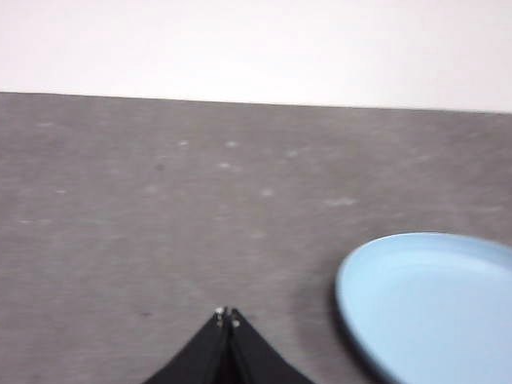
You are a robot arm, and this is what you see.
### Required end-effector translation to the plate at (444, 326) in millimetres? Return JSON. Positive means right and down and forward.
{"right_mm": 152, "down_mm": 98, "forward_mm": 154}

